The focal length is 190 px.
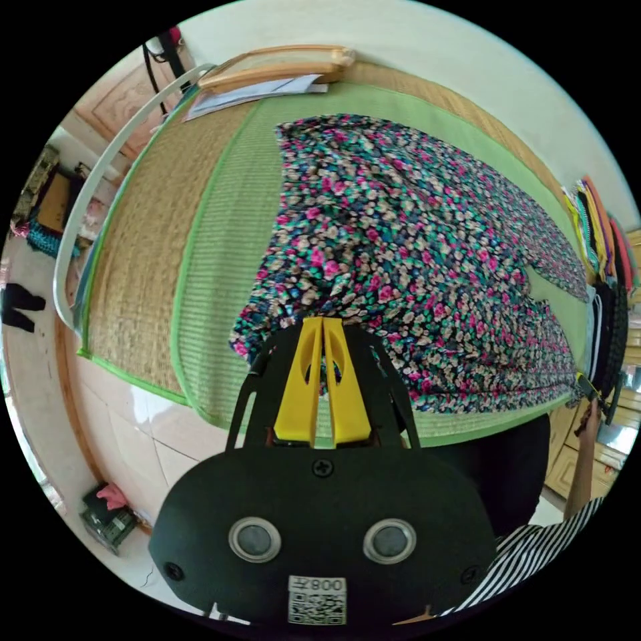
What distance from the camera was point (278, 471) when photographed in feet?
0.148

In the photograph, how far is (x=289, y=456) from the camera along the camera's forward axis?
0.162 feet

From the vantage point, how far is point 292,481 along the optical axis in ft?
0.140
